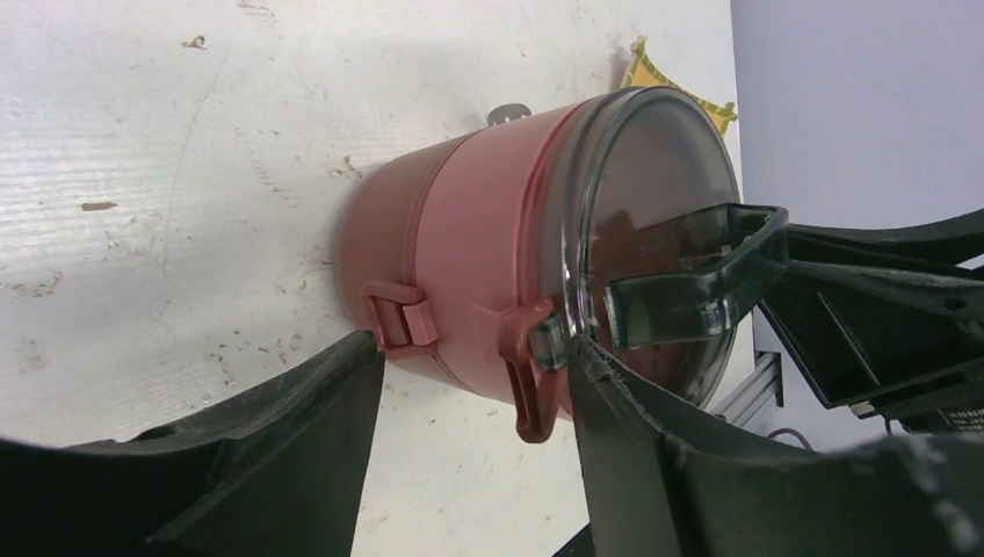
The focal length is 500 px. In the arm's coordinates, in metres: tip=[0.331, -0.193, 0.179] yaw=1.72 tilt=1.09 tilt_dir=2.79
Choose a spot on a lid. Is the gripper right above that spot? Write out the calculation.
Lid: at (644, 173)
Spot straight below the gripper: (270, 315)
Gap right in the picture: about 0.086 m
Gap up in the picture: about 0.063 m
Picture right, in the arm's axes = (cos(yaw), sin(yaw)) = (cos(1.72), sin(1.72)) = (-0.149, 0.989)
Picture up, in the arm's axes = (-sin(yaw), cos(yaw)) = (-0.989, -0.149)
Move = gap right * picture right + gap up * picture up = 0.086 * (-0.149, 0.989) + 0.063 * (-0.989, -0.149) = (-0.075, 0.076) m
Goal = tip + move = (0.331, -0.193) + (-0.075, 0.076) = (0.256, -0.117) m
Length of the move = sqrt((-0.075)^2 + 0.076^2) = 0.107 m
Lined up (within 0.02 m)? 0.107 >= 0.02, so no
